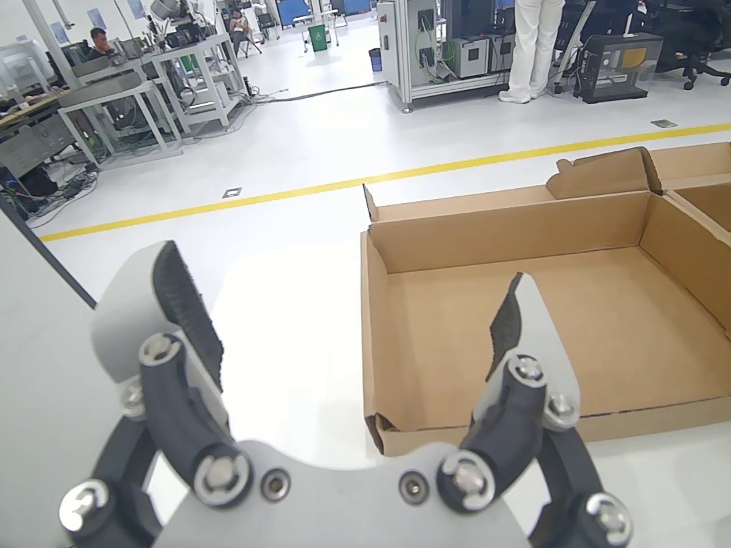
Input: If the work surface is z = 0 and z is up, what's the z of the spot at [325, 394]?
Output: Measured up from the work surface, the spot at [325, 394] is at 0.0 cm.
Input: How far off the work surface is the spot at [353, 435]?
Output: Relative to the work surface, the height of the spot at [353, 435] is 0.0 cm.
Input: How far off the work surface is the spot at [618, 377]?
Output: The spot at [618, 377] is 1.7 cm above the work surface.
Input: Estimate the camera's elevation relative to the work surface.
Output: The camera is 29.1 cm above the work surface.
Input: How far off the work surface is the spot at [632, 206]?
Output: The spot at [632, 206] is 5.8 cm above the work surface.
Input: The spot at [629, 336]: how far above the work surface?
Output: Measured up from the work surface, the spot at [629, 336] is at 1.6 cm.
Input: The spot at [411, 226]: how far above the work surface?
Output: The spot at [411, 226] is 5.8 cm above the work surface.
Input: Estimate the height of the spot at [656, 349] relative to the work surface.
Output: The spot at [656, 349] is 1.7 cm above the work surface.
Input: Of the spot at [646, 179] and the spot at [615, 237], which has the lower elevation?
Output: Of the spot at [646, 179] and the spot at [615, 237], the spot at [615, 237] is lower.
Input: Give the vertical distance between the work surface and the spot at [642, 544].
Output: The spot at [642, 544] is 1.8 cm above the work surface.
